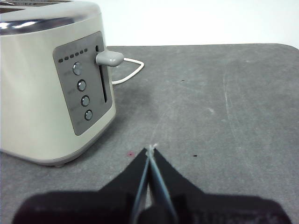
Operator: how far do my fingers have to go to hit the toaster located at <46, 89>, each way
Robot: 4.2 inches left; 0.7 inches up; 3.5 inches forward
